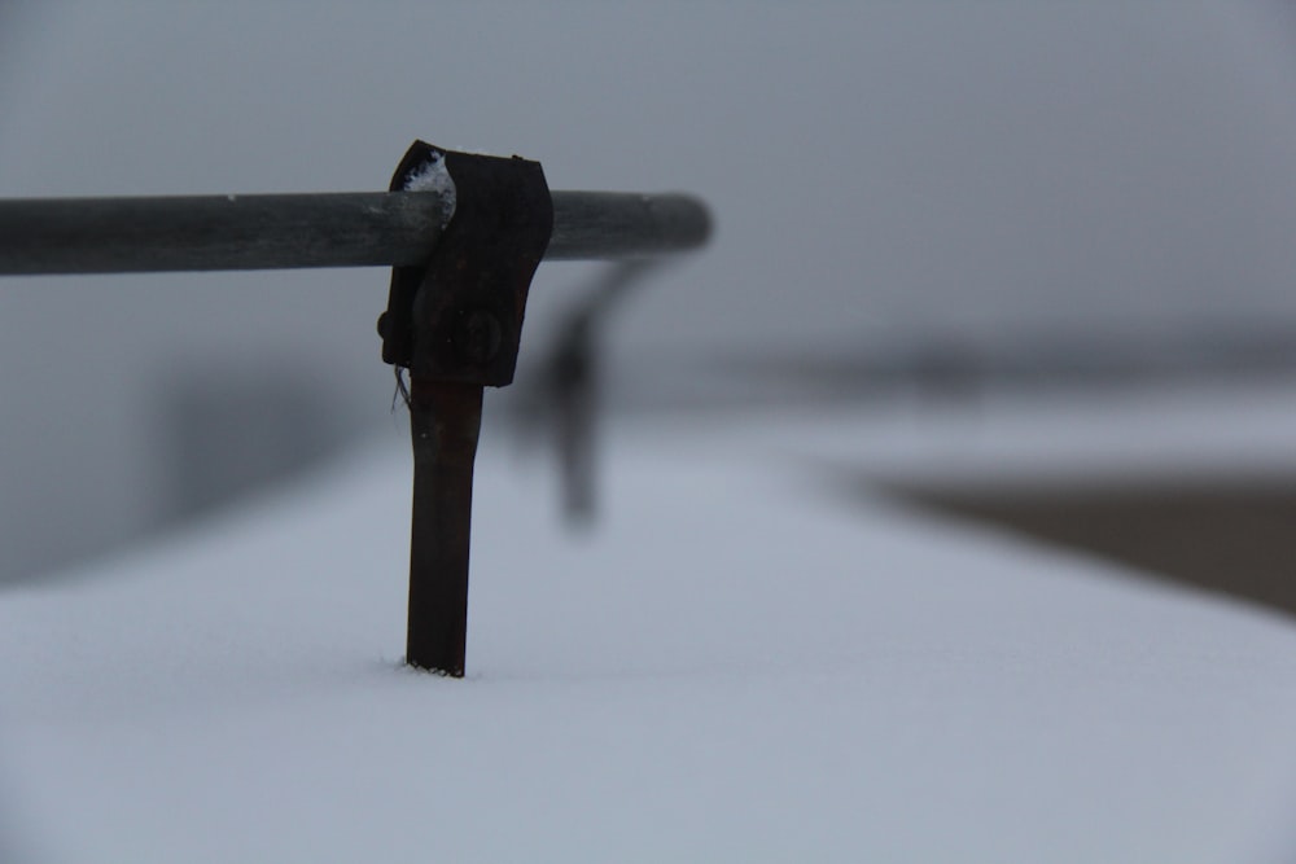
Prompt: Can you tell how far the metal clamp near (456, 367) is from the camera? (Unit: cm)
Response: Approx. 22.4 cm.

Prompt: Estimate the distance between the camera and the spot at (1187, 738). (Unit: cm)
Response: Approx. 20.7 cm.

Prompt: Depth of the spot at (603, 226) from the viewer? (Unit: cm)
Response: Approx. 24.5 cm.

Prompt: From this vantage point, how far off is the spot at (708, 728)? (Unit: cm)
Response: Approx. 20.7 cm.

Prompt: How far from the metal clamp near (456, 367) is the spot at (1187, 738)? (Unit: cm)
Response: Approx. 9.1 cm.

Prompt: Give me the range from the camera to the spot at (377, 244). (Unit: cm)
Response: Approx. 21.6 cm.

